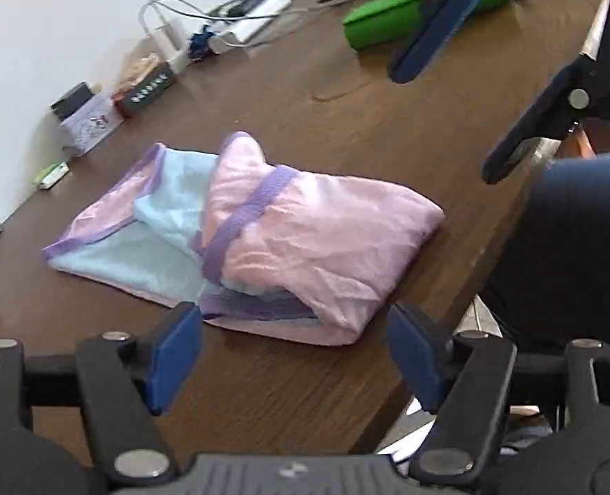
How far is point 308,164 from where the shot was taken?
33.6 cm

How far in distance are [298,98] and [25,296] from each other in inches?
12.36

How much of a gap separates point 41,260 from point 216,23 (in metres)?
0.527

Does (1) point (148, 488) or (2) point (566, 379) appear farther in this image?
(2) point (566, 379)

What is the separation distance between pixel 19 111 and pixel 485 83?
0.775m

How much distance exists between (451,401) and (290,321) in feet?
0.490

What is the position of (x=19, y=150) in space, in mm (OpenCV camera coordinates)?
(-490, -155, 784)

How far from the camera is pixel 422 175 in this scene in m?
0.266

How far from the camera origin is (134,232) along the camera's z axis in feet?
1.306

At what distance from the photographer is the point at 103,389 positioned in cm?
8.2

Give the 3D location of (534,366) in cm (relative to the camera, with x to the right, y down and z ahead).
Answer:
(4.2, 2.3, 8.8)

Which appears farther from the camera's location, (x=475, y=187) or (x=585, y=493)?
(x=475, y=187)

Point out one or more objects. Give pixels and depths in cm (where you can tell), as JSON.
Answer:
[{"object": "green case", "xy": [408, 9]}, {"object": "brown table", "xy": [333, 78], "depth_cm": 43.1}]

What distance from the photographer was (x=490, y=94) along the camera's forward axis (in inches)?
11.29

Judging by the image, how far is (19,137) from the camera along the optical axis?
30.66 inches

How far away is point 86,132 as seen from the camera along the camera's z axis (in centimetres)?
77.7

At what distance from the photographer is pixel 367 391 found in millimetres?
180

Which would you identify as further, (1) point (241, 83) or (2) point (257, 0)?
(2) point (257, 0)
